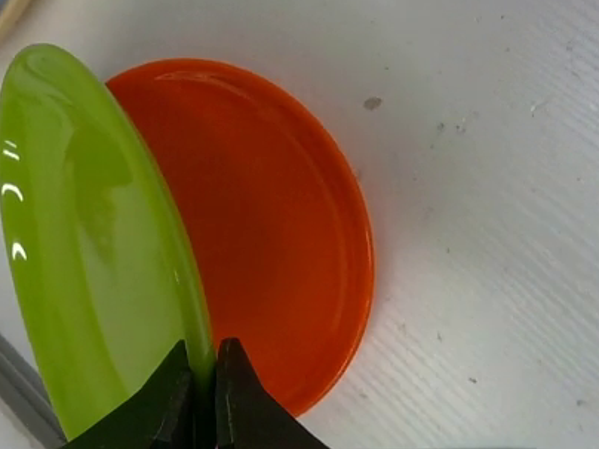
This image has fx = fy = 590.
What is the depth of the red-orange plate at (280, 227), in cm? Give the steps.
Real size ~ 12.8 cm
Edge pixels: (202, 60), (337, 381)
Apparent size = sqrt((337 - 202)**2 + (381 - 60)**2) = 348 px
Distance = focal length * real size / apparent size = 590 * 12.8 / 348 = 21.7 cm
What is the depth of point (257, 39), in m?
0.21
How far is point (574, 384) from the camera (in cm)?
19.3
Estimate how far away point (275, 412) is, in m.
0.09
